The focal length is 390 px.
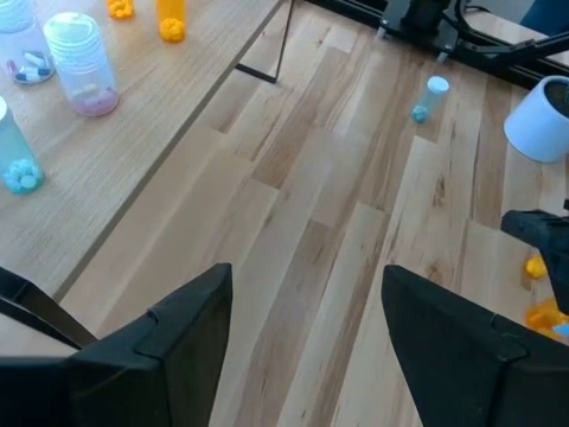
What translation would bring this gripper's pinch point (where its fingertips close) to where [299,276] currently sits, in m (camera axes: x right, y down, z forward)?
(0.006, 0.046, 0.292)

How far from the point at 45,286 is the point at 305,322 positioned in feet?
0.78

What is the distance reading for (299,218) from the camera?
43.6 cm

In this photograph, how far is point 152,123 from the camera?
0.929ft

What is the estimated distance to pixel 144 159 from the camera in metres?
0.27

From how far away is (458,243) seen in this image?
0.46 metres

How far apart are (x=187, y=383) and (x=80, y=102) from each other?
0.26 meters

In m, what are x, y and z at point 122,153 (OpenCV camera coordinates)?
(-0.113, -0.042, 0.265)

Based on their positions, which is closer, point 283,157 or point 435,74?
point 283,157

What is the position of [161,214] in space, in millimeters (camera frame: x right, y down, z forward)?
(-132, 1, 410)

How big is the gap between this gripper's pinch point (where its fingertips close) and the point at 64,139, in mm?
234

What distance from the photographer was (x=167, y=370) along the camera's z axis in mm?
58

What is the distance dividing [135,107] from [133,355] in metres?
0.27

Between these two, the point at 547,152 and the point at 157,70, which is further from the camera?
the point at 547,152

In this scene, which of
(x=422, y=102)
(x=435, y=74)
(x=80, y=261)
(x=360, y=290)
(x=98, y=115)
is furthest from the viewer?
(x=435, y=74)

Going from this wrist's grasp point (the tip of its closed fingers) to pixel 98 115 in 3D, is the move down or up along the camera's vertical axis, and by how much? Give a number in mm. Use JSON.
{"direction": "up", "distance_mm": 92}

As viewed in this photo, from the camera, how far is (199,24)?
0.35m

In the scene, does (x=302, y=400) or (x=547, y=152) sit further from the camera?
(x=547, y=152)

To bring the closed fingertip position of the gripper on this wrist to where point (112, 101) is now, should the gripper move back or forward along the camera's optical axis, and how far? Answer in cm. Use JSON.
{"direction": "forward", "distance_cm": 17.2}

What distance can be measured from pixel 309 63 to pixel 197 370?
0.56 metres

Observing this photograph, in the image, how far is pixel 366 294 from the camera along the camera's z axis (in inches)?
15.93

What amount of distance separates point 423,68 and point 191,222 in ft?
1.48

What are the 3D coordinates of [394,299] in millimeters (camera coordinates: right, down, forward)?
(28, 22, 98)

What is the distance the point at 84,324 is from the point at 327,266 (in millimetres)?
242

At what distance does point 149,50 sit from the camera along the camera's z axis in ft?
1.05

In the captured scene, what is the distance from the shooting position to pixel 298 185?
1.502 feet

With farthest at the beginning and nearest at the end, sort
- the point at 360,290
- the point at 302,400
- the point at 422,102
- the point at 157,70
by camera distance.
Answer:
the point at 422,102 → the point at 360,290 → the point at 302,400 → the point at 157,70
